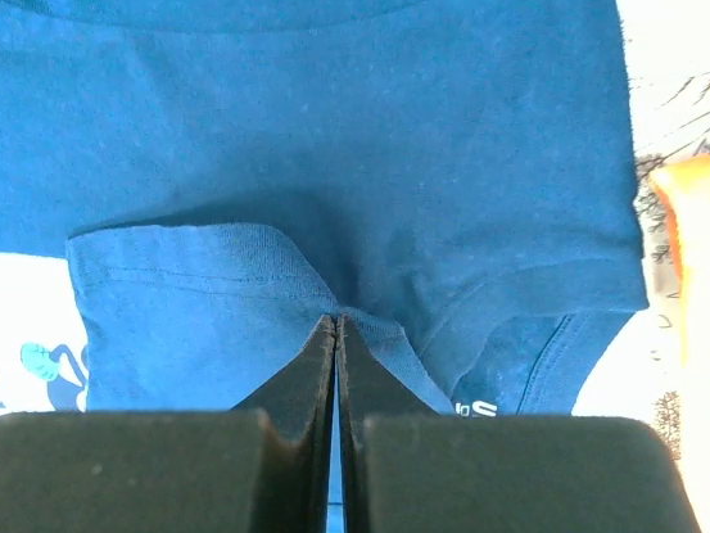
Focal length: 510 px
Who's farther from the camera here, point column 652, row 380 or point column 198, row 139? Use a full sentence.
Of point column 652, row 380 and point column 198, row 139, the one farther from the camera is point column 652, row 380.
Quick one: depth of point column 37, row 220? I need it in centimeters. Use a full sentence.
The distance from the camera to point column 37, row 220 is 21.4 centimeters.
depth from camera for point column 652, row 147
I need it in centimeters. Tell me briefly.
The camera depth at point column 652, row 147 is 19.0 centimeters.
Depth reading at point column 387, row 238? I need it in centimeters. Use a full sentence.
Looking through the camera, point column 387, row 238 is about 20.9 centimeters away.
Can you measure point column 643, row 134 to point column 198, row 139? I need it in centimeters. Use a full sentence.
Measured in 3D, the distance from point column 643, row 134 to point column 198, row 139 is 16.9 centimeters.
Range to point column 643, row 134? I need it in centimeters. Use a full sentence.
The camera sees point column 643, row 134 at a depth of 18.8 centimeters.
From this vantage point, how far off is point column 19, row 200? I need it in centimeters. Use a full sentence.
The estimated depth of point column 19, row 200 from the camera is 21.0 centimeters.
